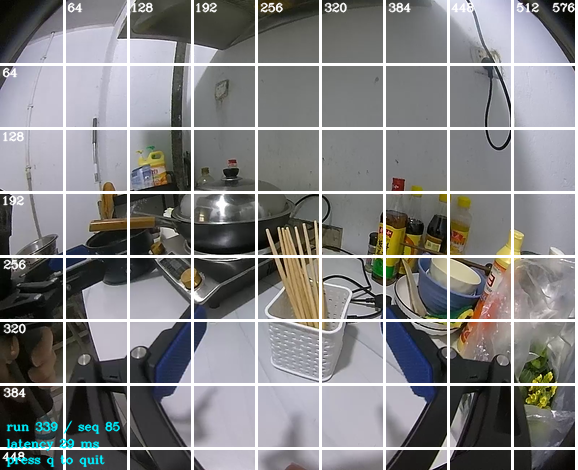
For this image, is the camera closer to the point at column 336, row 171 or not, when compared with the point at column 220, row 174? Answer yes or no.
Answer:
Yes
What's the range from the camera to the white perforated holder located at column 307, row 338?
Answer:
25.4 centimeters
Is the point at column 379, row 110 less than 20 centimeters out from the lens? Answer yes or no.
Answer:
No
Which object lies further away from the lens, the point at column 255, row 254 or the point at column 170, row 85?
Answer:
The point at column 170, row 85
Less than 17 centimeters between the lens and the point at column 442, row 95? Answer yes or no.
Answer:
No
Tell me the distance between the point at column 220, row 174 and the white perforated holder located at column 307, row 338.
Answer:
90.7 centimeters
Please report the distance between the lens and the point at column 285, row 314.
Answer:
33.3 centimeters
